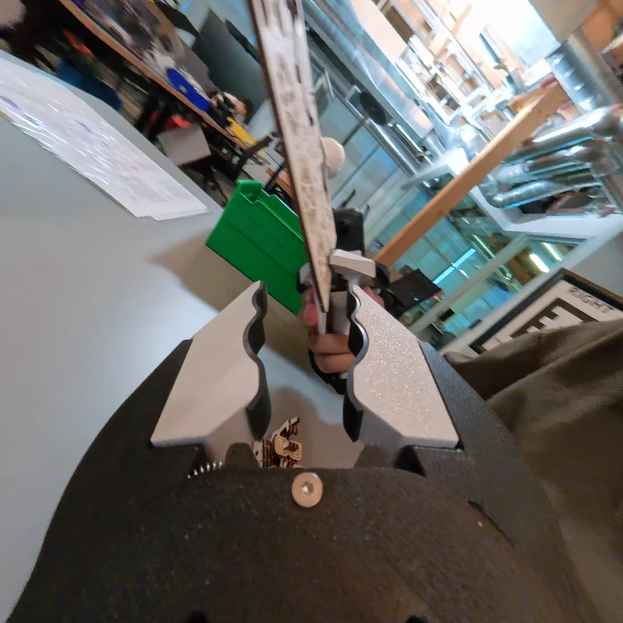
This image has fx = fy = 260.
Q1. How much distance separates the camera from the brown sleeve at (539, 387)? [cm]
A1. 32.5

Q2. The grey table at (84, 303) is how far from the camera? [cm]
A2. 17.9

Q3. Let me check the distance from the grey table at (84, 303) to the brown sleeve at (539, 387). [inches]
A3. 18.7

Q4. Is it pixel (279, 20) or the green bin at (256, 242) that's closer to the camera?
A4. pixel (279, 20)

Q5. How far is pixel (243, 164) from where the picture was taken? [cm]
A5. 296.2

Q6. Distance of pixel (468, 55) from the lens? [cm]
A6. 284.4

